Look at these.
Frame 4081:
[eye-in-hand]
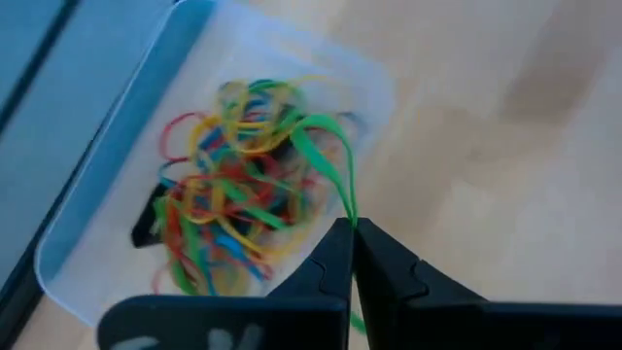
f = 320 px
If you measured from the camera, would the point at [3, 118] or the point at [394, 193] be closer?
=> the point at [394, 193]
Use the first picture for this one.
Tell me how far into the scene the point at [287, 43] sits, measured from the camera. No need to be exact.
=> approx. 248mm
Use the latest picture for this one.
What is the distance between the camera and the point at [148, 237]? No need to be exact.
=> approx. 226mm
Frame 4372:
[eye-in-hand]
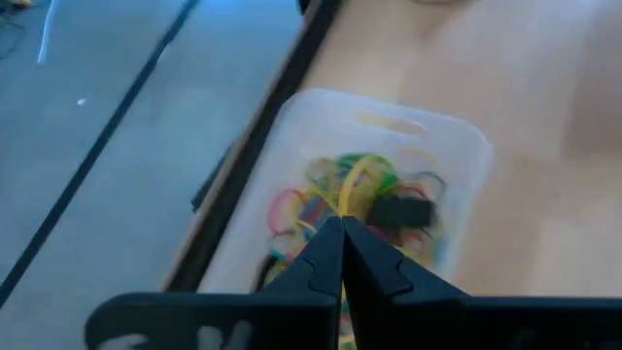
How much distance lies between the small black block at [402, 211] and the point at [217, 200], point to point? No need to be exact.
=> approx. 164mm
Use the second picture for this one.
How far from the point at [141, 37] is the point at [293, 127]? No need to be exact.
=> approx. 1958mm
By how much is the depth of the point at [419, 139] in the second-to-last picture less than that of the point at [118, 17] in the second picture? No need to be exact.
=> 1706mm
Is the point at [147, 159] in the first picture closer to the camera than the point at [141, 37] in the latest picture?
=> yes
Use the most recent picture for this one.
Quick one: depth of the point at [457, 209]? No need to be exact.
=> approx. 252mm
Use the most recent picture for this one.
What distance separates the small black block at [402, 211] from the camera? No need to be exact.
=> approx. 240mm
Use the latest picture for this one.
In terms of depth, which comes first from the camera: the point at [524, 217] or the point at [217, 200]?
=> the point at [524, 217]
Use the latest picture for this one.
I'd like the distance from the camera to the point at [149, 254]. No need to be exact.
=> approx. 1308mm
